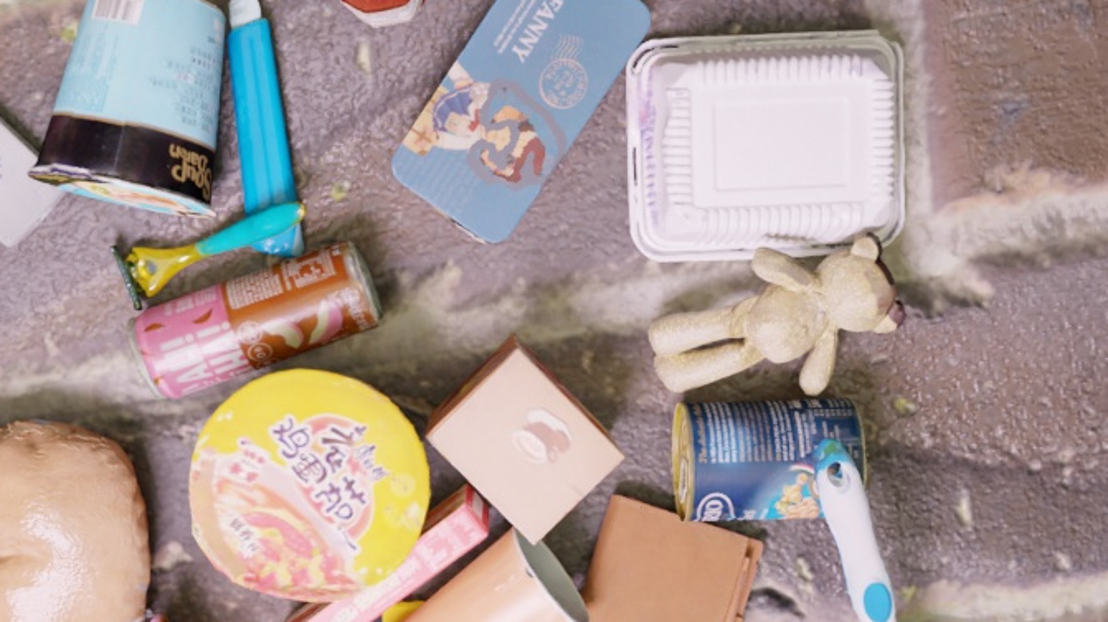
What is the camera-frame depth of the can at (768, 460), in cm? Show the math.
Opposite edges: (671, 462), (866, 455)
True size across the view ≈ 12.1 cm
Size in the image = √((866 - 671)² + (462 - 455)²) = 195 px
Focal length ≈ 1520 px
Depth = focal length · true size / size in the image = 1520 · 12.1 / 195 = 94.3 cm
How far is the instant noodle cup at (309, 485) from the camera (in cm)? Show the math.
Opposite edges: (189, 485), (430, 485)
True size across the view ≈ 14.6 cm
Size in the image = 430 - 189 = 241 px
Depth = focal length · true size / size in the image = 1520 · 14.6 / 241 = 92.1 cm
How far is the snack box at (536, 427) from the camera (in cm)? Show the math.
Opposite edges: (465, 383), (582, 500)
True size across the view ≈ 10.1 cm
Size in the image = √((582 - 465)² + (500 - 383)²) = 165 px
Depth = focal length · true size / size in the image = 1520 · 10.1 / 165 = 93.0 cm
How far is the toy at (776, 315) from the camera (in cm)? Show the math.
Opposite edges: (650, 342), (902, 306)
True size across the view ≈ 15.8 cm
Size in the image = √((902 - 650)² + (342 - 306)²) = 255 px
Depth = focal length · true size / size in the image = 1520 · 15.8 / 255 = 94.2 cm
